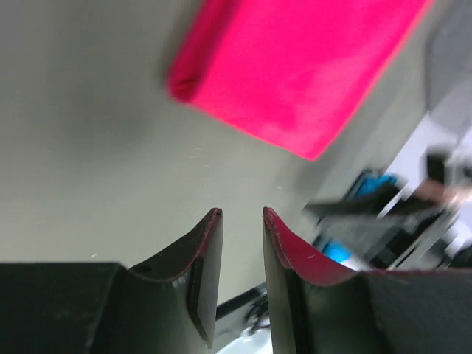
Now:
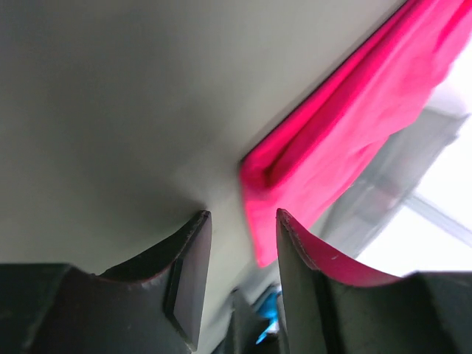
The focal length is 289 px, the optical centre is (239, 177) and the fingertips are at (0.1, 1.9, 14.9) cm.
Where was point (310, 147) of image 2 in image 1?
[214, 52]
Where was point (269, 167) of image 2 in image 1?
[190, 77]
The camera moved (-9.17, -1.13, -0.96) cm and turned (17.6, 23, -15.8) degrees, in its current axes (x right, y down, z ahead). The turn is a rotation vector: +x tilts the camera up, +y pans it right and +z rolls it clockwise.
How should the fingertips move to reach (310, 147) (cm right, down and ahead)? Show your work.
Same point in image 1: (214, 52)
Lens distortion: small
Without the rotation = (214, 52) rotated by (-17.6, -23, 15.8) degrees = (120, 122)
Parallax in x = 120 - 310 = -190 px
Pixels from centre = 120 - 239 = -119 px
Depth = (focal length · move right - pixels from centre · move ahead) / parallax = (289 · (-9.17) - (-119) · (-0.96)) / (-190) = (-2650.13 - 114.24) / (-190) = -2764.37 / (-190) = 14.5 cm
Right of the camera = (x - centre x) · depth / focal length = (310 - 239) · 14.5 / 289 = 3.6 cm
Down from the camera = (y - centre y) · depth / focal length = (147 - 177) · 14.5 / 289 = -1.5 cm
Offset = (right, down, depth) - fingertips = (3.6, -1.5, 14.5) - (0.1, 1.9, 14.9) = (3.5, -3.4, -0.4) cm
Between the fingers? no
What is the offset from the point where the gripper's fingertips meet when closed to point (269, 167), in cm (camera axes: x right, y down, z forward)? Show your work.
Same point in image 1: (190, 77)
Lens distortion: small
Without the rotation = (190, 77) rotated by (-17.6, -23, 15.8) degrees = (84, 135)
Parallax in x = 84 - 269 = -185 px
Pixels from centre = 84 - 239 = -155 px
Depth = (focal length · move right - pixels from centre · move ahead) / parallax = (289 · (-9.17) - (-155) · (-0.96)) / (-185) = (-2650.13 - 148.8) / (-185) = -2798.93 / (-185) = 15.1 cm
Right of the camera = (x - centre x) · depth / focal length = (269 - 239) · 15.1 / 289 = 1.6 cm
Down from the camera = (y - centre y) · depth / focal length = (167 - 177) · 15.1 / 289 = -0.5 cm
Offset = (right, down, depth) - fingertips = (1.6, -0.5, 15.1) - (0.1, 1.9, 14.9) = (1.5, -2.4, 0.2) cm
Between the fingers? no
